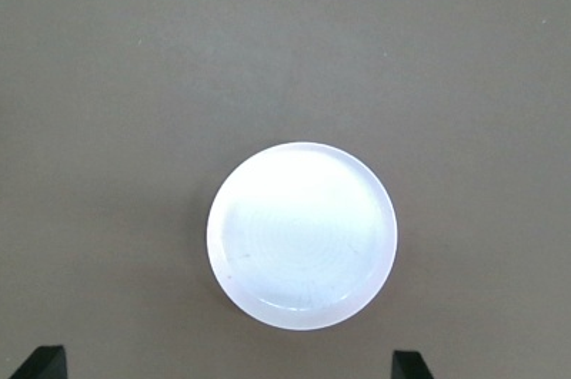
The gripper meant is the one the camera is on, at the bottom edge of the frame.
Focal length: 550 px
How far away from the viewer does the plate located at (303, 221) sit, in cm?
About 54 centimetres.

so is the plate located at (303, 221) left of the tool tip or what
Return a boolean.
False

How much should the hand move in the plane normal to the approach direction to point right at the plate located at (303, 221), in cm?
Right by 5 centimetres; down by 4 centimetres.

